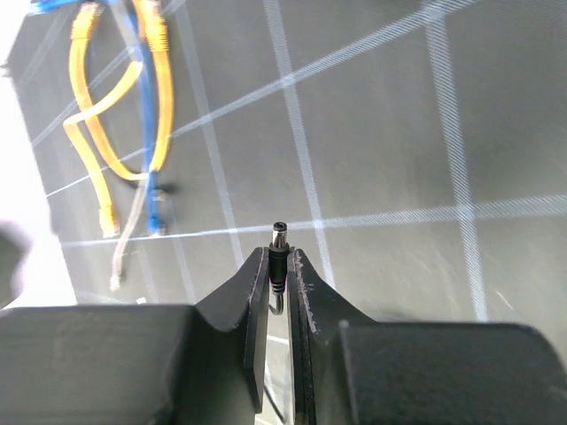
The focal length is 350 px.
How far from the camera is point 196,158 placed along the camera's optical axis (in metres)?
0.35

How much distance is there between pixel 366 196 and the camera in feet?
0.76

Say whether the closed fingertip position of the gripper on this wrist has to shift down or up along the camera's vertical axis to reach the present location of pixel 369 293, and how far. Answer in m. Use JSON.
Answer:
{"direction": "down", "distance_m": 0.040}

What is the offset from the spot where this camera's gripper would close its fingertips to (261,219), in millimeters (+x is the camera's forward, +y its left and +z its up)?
(155, 17, 12)

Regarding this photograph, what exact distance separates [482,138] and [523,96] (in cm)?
2.6

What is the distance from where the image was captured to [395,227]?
0.22m

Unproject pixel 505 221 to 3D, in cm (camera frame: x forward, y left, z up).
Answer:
(18.2, -11.6, -0.5)

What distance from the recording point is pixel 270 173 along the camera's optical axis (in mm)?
285

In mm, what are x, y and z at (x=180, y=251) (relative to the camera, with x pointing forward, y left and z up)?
(410, 124, -47)

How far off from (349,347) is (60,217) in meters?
0.82

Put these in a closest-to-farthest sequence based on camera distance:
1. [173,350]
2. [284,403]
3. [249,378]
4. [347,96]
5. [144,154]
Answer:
[173,350] < [249,378] < [347,96] < [284,403] < [144,154]

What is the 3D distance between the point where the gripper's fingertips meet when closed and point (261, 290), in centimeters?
5.3

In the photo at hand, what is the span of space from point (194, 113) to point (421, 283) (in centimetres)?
25.1

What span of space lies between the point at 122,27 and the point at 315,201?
1.021 ft

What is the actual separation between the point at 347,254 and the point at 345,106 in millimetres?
103

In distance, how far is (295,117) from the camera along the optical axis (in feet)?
0.84

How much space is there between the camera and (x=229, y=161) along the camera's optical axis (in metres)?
0.32

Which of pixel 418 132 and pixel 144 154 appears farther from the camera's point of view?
pixel 144 154

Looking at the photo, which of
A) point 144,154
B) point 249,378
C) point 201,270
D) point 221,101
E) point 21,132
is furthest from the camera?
point 21,132

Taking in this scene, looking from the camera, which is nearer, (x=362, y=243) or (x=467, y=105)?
(x=467, y=105)

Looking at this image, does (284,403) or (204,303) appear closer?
(204,303)

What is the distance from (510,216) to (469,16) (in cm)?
10.3

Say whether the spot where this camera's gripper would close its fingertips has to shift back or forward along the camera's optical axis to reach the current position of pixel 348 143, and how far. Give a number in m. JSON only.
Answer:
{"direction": "forward", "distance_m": 0.082}

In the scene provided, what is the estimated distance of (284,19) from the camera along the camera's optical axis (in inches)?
9.57

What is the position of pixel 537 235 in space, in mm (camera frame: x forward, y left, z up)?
(173, -128, -12)

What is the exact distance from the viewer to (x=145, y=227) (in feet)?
1.50

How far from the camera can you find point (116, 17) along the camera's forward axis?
0.39 m
